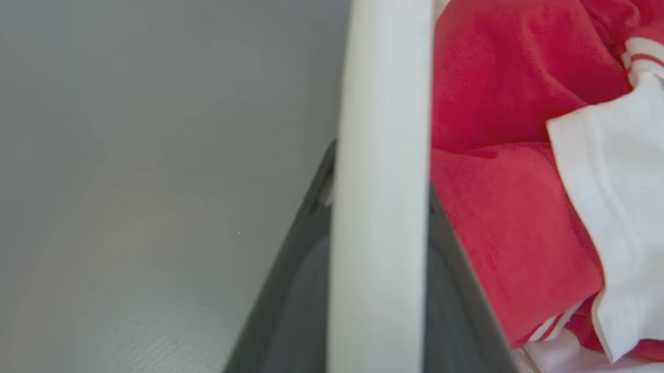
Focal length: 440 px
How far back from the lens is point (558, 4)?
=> 0.152 metres
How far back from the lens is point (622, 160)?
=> 0.142 metres
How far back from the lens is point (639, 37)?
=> 0.147 metres
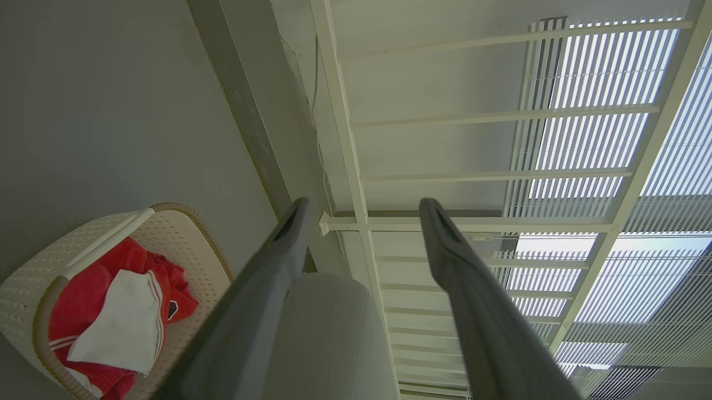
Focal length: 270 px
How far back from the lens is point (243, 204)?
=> 0.724 metres
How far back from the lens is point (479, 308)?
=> 0.064 metres
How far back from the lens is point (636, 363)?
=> 1.453 metres
